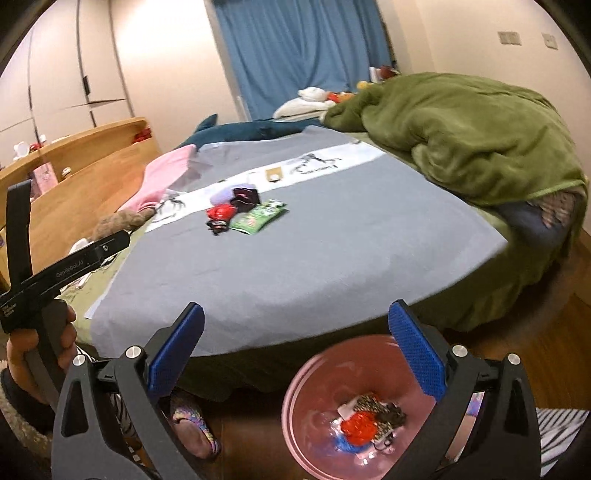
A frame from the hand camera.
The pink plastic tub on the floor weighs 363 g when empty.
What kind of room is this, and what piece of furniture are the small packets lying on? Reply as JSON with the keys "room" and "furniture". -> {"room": "bedroom", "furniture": "bed"}
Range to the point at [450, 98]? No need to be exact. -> around 0.39 m
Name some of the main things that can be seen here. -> Bed, blanket, curtain, cabinets, plastic tub, small packets, gripper
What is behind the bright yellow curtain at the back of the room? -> The curtain is blue, not yellow.
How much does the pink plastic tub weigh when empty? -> The pink plastic tub weighs 363 g when empty.
